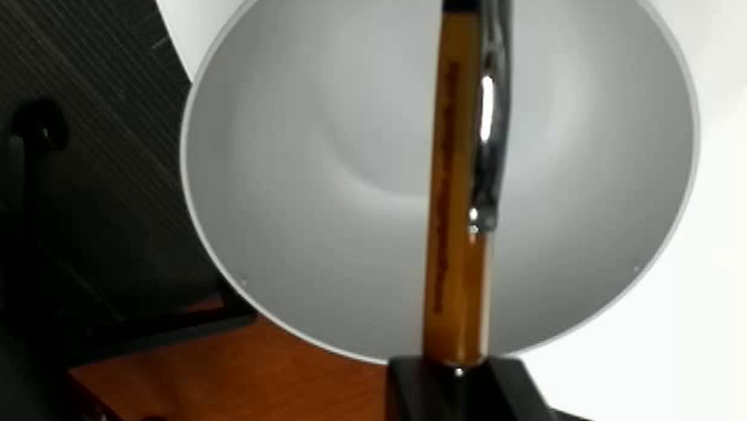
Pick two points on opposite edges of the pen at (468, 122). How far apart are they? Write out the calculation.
True size ≈ 1.2 cm
Edge pixels: (435, 120), (507, 125)
Size in pixels = √((507 - 435)² + (125 - 120)²) = 72 px
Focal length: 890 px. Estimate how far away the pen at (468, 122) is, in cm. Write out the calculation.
Distance from the camera = focal length × true size / size in pixels = 890 × 1.2 / 72 = 14.8 cm
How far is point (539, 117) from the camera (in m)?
0.345
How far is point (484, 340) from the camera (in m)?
0.167
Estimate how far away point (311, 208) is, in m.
0.365
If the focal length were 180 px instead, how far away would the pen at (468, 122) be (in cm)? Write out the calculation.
Distance from the camera = focal length × true size / size in pixels = 180 × 1.2 / 72 = 3.0 cm
